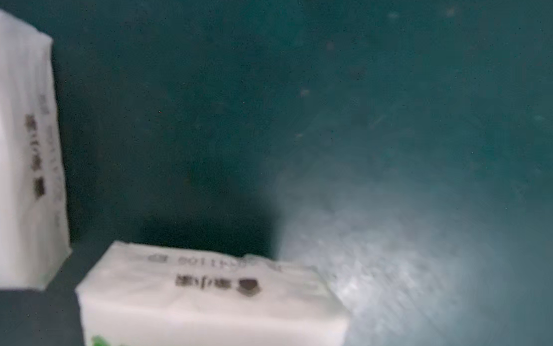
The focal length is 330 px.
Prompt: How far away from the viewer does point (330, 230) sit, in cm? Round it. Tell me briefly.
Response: I'd say 10 centimeters.

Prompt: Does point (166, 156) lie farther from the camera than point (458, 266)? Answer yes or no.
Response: no

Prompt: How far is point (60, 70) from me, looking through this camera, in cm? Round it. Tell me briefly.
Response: Approximately 7 centimeters.

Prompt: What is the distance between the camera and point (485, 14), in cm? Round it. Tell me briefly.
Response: Maybe 9 centimeters.

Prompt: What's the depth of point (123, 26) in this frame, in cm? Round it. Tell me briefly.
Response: I'd say 8 centimeters.

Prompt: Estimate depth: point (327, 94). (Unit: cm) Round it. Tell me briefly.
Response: 9 centimeters, roughly.

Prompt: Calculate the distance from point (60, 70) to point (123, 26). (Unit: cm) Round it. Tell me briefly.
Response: roughly 2 centimeters

